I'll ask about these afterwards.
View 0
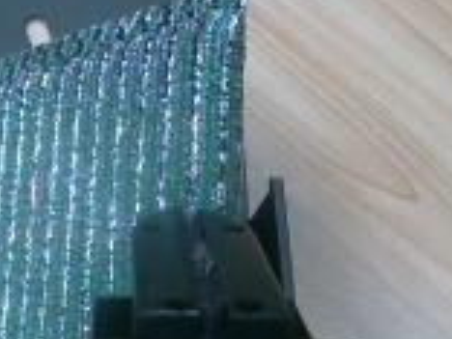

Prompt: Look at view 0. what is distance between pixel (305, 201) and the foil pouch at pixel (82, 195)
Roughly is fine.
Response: My estimate is 88 millimeters.

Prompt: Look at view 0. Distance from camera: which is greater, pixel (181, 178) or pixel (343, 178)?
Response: Pixel (343, 178) is more distant.

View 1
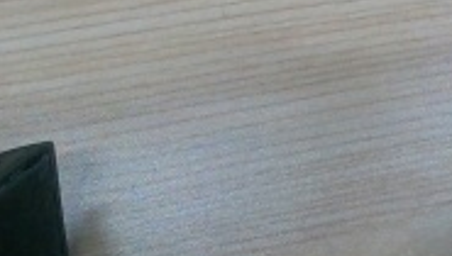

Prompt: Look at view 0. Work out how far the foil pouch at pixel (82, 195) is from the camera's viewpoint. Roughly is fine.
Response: I'd estimate 151 millimeters.

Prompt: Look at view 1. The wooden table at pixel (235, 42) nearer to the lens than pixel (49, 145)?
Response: Nope

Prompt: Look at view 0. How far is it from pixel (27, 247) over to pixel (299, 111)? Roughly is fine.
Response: Estimated: 110 millimeters.

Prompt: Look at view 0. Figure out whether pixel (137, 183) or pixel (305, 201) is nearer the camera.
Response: Pixel (137, 183).

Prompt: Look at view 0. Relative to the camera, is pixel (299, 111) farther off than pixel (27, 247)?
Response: Yep

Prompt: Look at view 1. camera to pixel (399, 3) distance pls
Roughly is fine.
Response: About 153 millimeters.

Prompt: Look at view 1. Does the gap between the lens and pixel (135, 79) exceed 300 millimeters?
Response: Nope

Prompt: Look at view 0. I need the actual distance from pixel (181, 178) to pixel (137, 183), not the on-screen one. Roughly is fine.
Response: Just about 13 millimeters.

